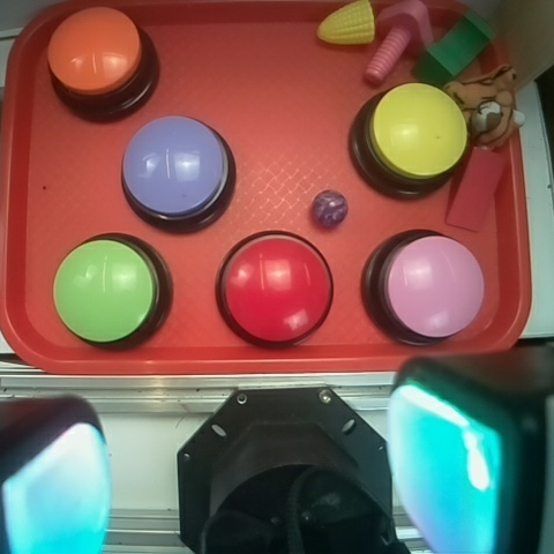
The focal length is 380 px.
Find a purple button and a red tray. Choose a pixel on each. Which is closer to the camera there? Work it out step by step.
Purple button: pixel (177, 167), depth ~ 26.1 cm
Red tray: pixel (281, 81), depth ~ 30.1 cm
Compare the depths: 26.1 < 30.1
Closer: purple button
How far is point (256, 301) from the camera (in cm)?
26.1
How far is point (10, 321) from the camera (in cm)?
28.1
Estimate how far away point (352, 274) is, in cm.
29.4
